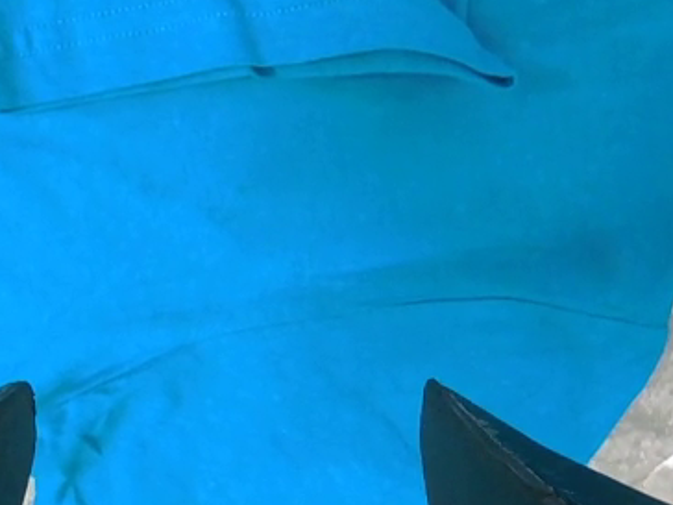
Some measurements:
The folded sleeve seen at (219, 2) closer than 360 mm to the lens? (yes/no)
yes
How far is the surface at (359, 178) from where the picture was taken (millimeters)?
around 227 mm
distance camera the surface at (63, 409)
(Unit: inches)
around 9.9 in
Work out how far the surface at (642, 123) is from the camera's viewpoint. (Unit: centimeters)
around 21.9 cm
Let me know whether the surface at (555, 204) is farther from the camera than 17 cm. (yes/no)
yes
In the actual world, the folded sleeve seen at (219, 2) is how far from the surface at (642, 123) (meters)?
around 0.126 m
